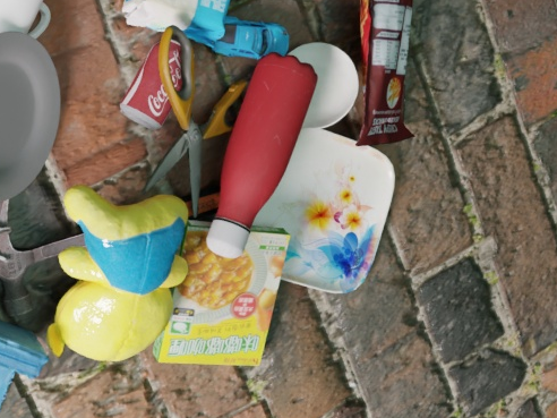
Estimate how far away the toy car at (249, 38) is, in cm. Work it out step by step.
Opposite edges: (210, 43), (285, 54)
Actual size parallel to the image plane: about 9.0 cm
Size in pixels = sqrt((285 - 210)^2 + (54 - 43)^2) = 76 px
Focal length: about 1040 px
Depth = focal length * actual size / size in pixels = 1040 * 9.0 / 76 = 123.2 cm
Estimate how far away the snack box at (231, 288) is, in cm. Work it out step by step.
Opposite edges: (258, 227), (224, 365)
Actual size parallel to the image plane: about 16.4 cm
Size in pixels = sqrt((258 - 224)^2 + (365 - 227)^2) = 142 px
Depth = focal length * actual size / size in pixels = 1040 * 16.4 / 142 = 120.1 cm
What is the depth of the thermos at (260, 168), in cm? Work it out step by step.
Opposite edges: (292, 55), (220, 256)
Actual size parallel to the image plane: about 24.2 cm
Size in pixels = sqrt((292 - 220)^2 + (256 - 55)^2) = 214 px
Depth = focal length * actual size / size in pixels = 1040 * 24.2 / 214 = 117.6 cm
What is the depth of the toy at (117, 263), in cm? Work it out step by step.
Opposite edges: (95, 190), (95, 361)
Actual size parallel to the image plane: about 18.2 cm
Size in pixels = 361 - 190 = 171 px
Depth = focal length * actual size / size in pixels = 1040 * 18.2 / 171 = 110.7 cm
